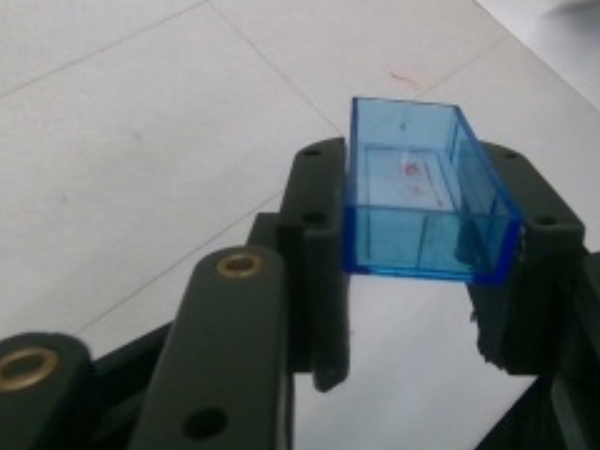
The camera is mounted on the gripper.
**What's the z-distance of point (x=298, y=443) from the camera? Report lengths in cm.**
16.3 cm.

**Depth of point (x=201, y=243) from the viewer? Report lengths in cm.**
19.0 cm.

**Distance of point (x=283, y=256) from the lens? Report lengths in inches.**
3.4 in.

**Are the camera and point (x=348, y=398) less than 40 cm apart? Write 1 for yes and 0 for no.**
1

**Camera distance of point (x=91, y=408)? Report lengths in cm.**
6.7 cm.

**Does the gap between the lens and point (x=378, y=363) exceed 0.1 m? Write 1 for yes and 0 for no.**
1

